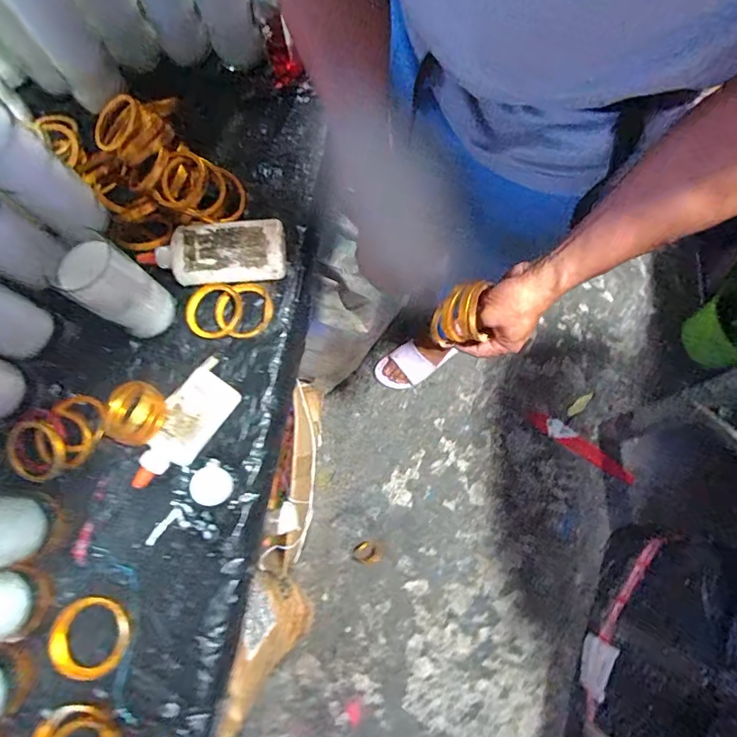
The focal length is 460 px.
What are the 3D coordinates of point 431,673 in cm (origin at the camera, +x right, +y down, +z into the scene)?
(14.5, 70.0, 105.5)

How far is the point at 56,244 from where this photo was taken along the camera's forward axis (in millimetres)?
549

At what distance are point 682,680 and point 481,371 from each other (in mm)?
716

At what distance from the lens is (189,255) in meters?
0.536

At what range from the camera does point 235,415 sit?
51.6 centimetres

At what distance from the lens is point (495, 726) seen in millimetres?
1030

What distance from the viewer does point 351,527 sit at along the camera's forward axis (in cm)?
113.6

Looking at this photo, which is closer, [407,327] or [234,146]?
[234,146]

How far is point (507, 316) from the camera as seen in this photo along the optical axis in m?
0.510

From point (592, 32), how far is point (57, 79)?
705mm

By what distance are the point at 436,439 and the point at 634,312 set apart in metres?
0.642

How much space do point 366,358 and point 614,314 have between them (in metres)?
0.685

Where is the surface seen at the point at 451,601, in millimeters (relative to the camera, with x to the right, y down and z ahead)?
(198, 552, 1091)

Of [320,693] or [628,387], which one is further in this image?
[628,387]

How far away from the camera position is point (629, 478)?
3.646 feet

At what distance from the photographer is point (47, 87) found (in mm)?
636

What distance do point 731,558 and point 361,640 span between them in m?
0.764

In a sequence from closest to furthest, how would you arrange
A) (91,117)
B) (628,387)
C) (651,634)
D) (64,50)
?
(64,50) → (91,117) → (651,634) → (628,387)

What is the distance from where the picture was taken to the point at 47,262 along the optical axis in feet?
1.762

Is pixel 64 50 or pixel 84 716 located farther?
pixel 64 50

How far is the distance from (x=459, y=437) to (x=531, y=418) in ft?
0.627

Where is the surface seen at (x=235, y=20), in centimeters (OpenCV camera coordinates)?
(-16.6, -43.3, 57.3)

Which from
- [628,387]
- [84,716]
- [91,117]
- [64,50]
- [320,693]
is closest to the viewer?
[84,716]
